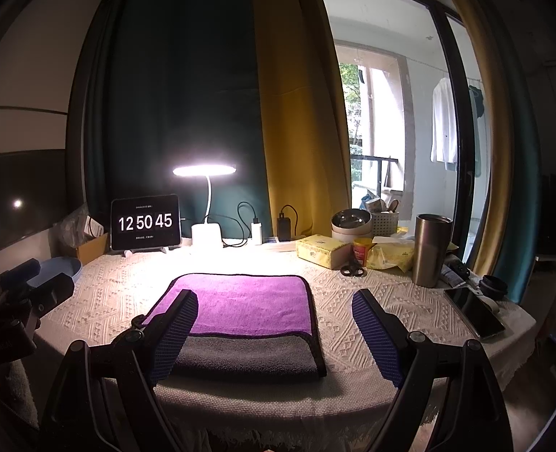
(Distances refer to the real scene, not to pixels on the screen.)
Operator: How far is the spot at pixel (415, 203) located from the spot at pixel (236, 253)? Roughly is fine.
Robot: It comes to 2264 mm.
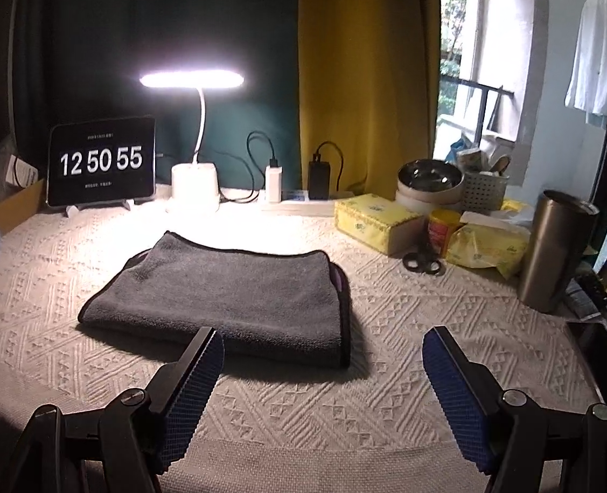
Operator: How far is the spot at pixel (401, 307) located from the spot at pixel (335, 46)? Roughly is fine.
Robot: It comes to 478 mm.
